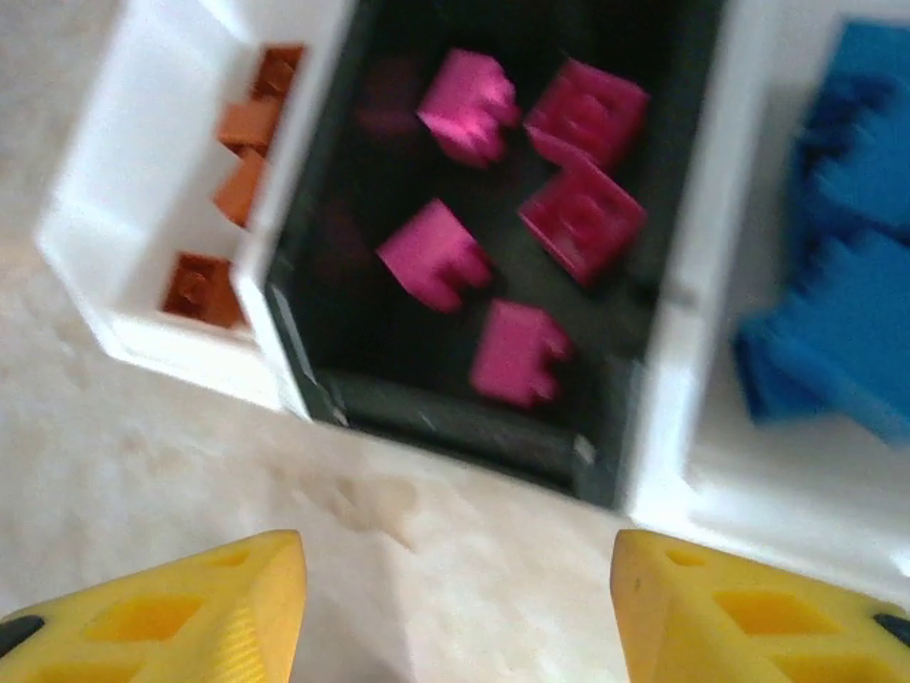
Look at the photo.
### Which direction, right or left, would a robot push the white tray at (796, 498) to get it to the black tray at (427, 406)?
left

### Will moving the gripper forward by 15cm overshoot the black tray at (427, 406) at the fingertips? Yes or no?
yes

